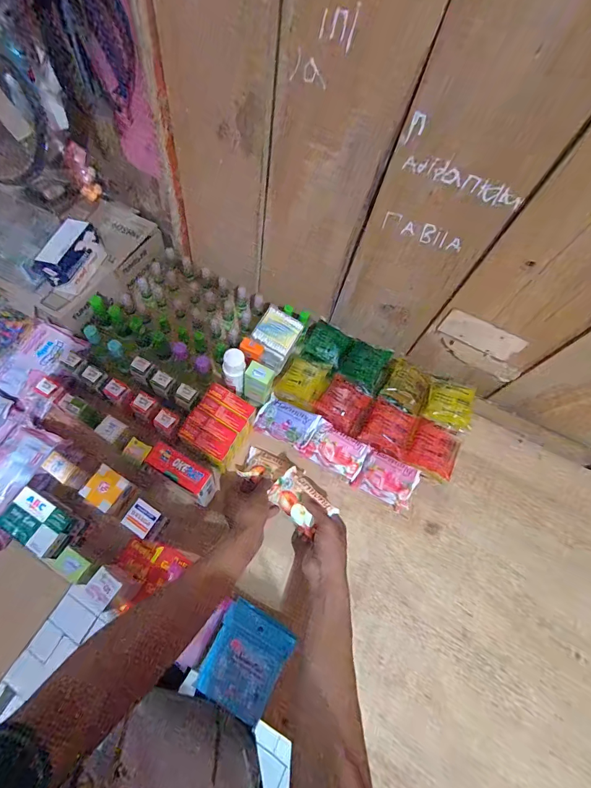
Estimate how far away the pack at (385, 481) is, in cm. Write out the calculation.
Opposite edges: (363, 465), (413, 493)
Real span ≈ 9.8 cm
Span in the image = √((413 - 363)² + (493 - 465)²) = 57 px
Focal length ≈ 350 px
Depth = focal length × real span / span in the image = 350 × 9.8 / 57 = 60.2 cm
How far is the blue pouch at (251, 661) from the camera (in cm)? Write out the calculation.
Opposite edges: (269, 614), (223, 709)
Real span ≈ 14.2 cm
Span in the image = √((269 - 223)² + (709 - 614)²) = 106 px
Depth = focal length × real span / span in the image = 350 × 14.2 / 106 = 46.9 cm
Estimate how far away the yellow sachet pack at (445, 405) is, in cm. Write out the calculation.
Opposite edges: (425, 400), (472, 414)
Real span ≈ 8.6 cm
Span in the image = √((472 - 425)² + (414 - 400)²) = 49 px
Depth = focal length × real span / span in the image = 350 × 8.6 / 49 = 61.4 cm
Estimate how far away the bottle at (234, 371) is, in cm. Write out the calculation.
Opposite edges: (237, 348), (232, 389)
Real span ≈ 7.3 cm
Span in the image = √((237 - 232)² + (389 - 348)²) = 41 px
Depth = focal length × real span / span in the image = 350 × 7.3 / 41 = 62.3 cm
